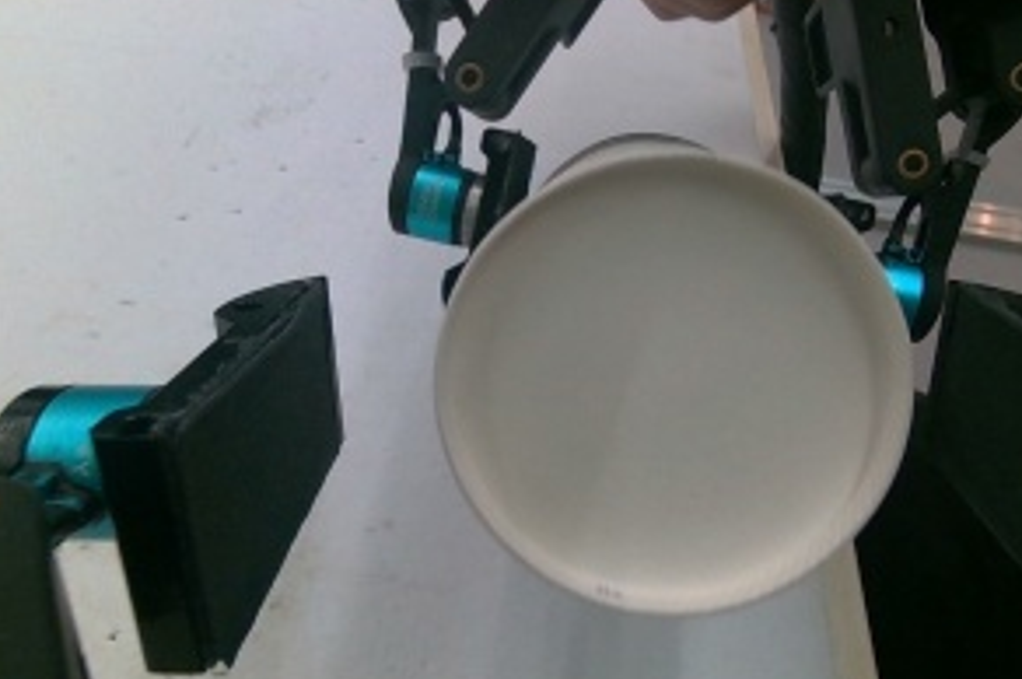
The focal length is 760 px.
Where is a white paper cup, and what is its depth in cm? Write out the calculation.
Location: (673, 369)
Endpoints: (508, 546), (837, 217)
Size in the image = sqrt((837 - 508)**2 + (546 - 217)**2) = 465 px
Actual size ~ 5.0 cm
Depth = focal length * actual size / size in the image = 760 * 5.0 / 465 = 8.2 cm
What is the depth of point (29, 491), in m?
0.064
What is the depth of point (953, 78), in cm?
14.1
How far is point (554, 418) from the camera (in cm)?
8.2
